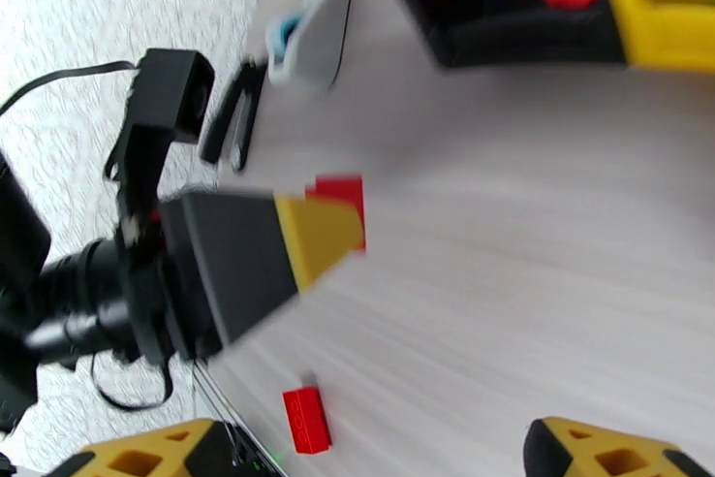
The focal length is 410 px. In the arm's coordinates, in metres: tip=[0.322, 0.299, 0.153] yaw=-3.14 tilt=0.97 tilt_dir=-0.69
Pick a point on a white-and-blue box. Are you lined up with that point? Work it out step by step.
White-and-blue box: at (305, 26)
Going straight down, the gripper lands at: (595, 352)
Gap right in the image ≈ -0.210 m
Gap up in the image ≈ 0.263 m
Image right, in the arm's axes = (cos(yaw), sin(yaw)) = (cos(-3.14), sin(-3.14)) = (-1.000, -0.002)
Image up, in the arm's axes = (-sin(yaw), cos(yaw)) = (0.002, -1.000)
Move = gap right * image right + gap up * image up = -0.210 * (-1.000, -0.002) + 0.263 * (0.002, -1.000) = (0.211, -0.263) m
Goal = tip + move = (0.322, 0.299) + (0.211, -0.263) = (0.533, 0.036) m
Distance to move = sqrt(0.211^2 + (-0.263)^2) = 0.337 m
Lined up (within 0.02 m)? 0.337 >= 0.02, so no
